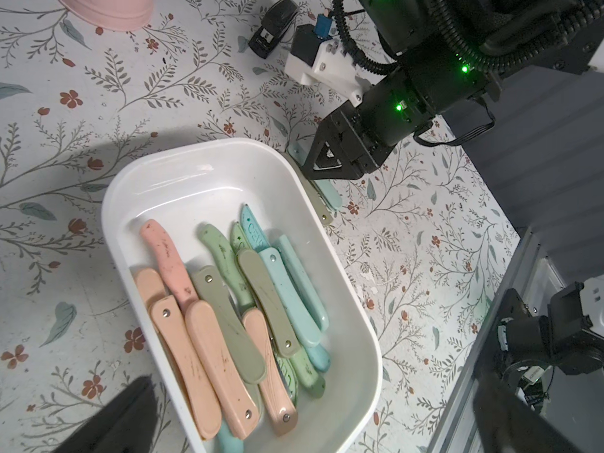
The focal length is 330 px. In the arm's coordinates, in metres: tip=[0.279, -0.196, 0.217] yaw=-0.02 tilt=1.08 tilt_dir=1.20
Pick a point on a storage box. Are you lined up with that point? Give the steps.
Storage box: pixel (190, 186)
Spot straight below the gripper: (189, 396)
Offset right in the image: about -0.017 m
Offset up in the image: about 0.161 m
Image right, in the arm's axes = (cos(yaw), sin(yaw)) = (cos(-0.02), sin(-0.02)) = (1.000, -0.020)
Image up, in the arm's axes = (-sin(yaw), cos(yaw)) = (0.020, 1.000)
Move = offset right * image right + offset up * image up = -0.017 * (1.000, -0.020) + 0.161 * (0.020, 1.000) = (-0.014, 0.161) m
New position = tip + move = (0.279, -0.196) + (-0.014, 0.161) = (0.265, -0.035) m
Distance to move = sqrt((-0.014)^2 + 0.161^2) = 0.162 m
Lined up (within 0.02 m)? 0.162 >= 0.02, so no
